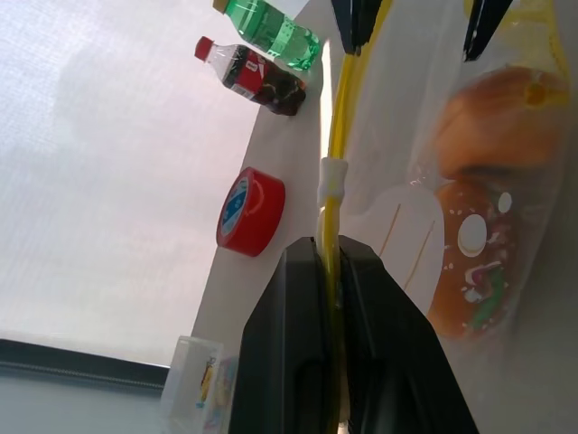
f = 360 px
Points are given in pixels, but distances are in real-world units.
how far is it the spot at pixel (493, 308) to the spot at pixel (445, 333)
2.7 centimeters
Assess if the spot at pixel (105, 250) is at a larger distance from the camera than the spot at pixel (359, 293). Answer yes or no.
yes
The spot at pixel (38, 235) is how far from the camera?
70.9 centimeters
